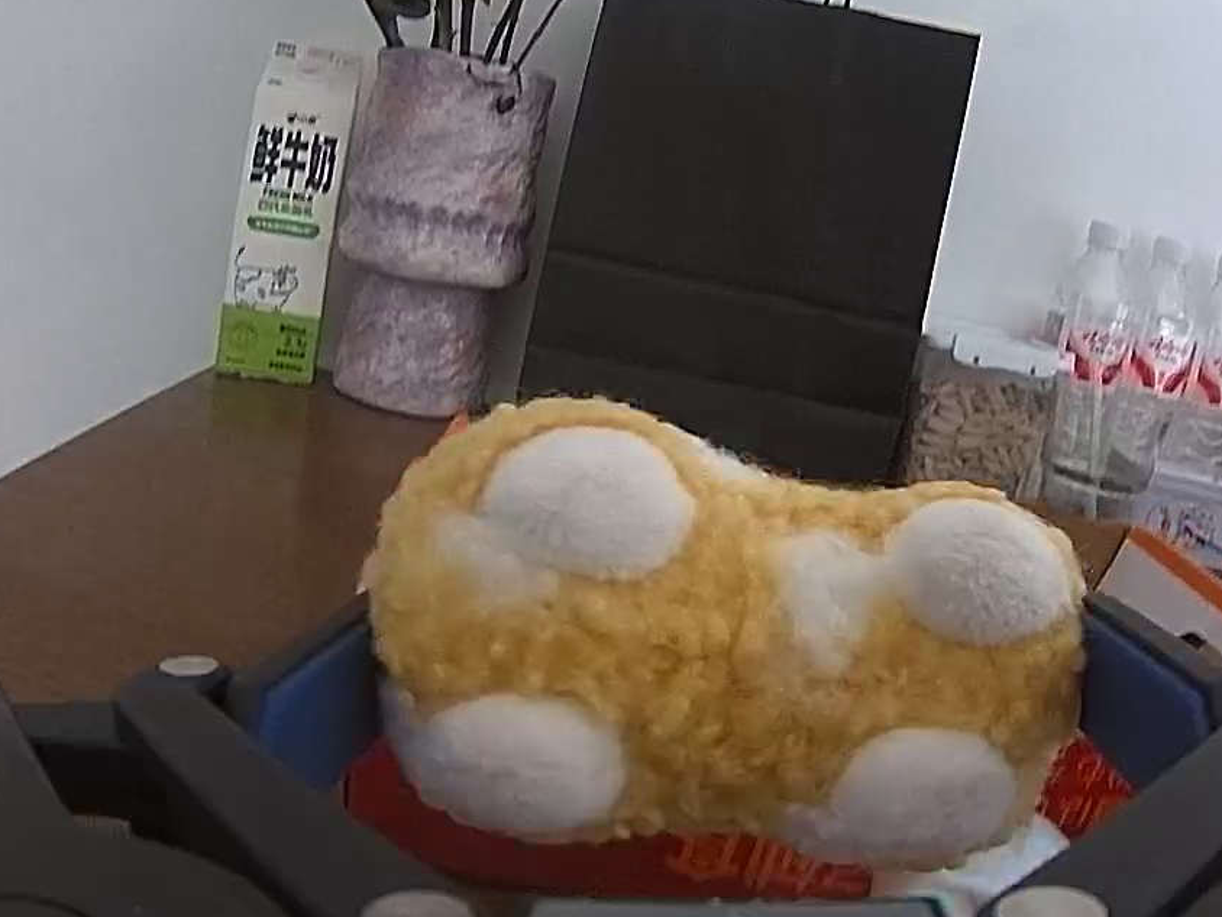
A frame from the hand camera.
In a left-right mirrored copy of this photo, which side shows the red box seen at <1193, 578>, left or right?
left

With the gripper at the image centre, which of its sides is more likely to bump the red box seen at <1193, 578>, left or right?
right

